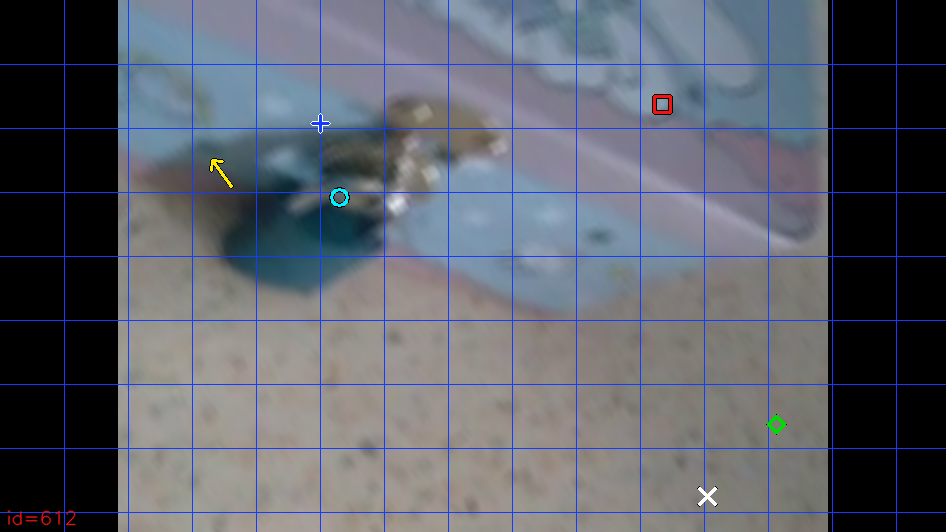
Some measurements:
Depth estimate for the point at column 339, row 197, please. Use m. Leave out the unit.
0.192
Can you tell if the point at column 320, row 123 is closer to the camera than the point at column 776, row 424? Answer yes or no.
yes
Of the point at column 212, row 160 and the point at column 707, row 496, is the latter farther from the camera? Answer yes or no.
yes
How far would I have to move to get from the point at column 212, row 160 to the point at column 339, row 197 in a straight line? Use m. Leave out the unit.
0.026
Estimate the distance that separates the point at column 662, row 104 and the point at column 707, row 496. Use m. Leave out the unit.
0.130
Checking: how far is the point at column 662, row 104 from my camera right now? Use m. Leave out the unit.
0.193
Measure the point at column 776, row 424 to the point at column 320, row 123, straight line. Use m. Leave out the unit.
0.186
